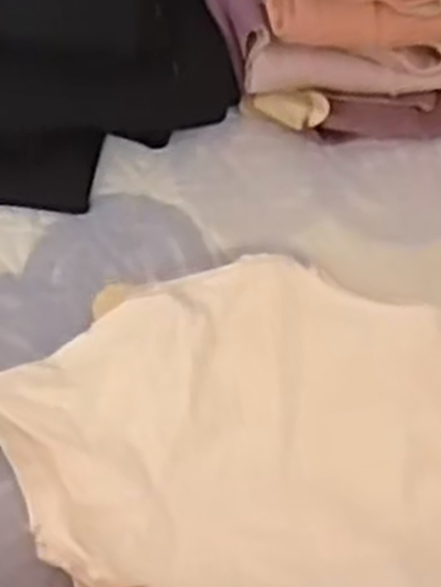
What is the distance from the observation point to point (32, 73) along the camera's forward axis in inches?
22.31

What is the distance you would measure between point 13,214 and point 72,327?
0.087 metres

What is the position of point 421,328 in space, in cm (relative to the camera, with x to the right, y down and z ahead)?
(10.4, 1.8, 55.3)

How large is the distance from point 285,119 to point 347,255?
0.089 metres

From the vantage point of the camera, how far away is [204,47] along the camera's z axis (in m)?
0.599

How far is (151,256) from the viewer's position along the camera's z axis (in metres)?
0.593

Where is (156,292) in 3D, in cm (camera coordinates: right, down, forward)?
(-3.4, 0.0, 55.2)

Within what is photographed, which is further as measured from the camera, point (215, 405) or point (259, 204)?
point (259, 204)

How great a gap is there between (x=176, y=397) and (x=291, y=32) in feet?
0.707

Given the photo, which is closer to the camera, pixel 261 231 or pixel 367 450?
pixel 367 450

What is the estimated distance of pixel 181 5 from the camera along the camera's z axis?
608mm

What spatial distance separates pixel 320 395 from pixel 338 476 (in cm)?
4.3

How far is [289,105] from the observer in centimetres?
62.9

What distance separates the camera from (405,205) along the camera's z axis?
2.049 ft

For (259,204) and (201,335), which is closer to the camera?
(201,335)

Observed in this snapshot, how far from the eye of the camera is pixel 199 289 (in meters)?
0.560

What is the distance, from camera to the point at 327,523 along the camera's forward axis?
19.94 inches

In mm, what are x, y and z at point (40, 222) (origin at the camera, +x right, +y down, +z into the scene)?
(-105, -41, 606)

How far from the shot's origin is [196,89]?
591 mm

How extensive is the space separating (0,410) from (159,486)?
0.088m

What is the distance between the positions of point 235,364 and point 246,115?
0.171 m
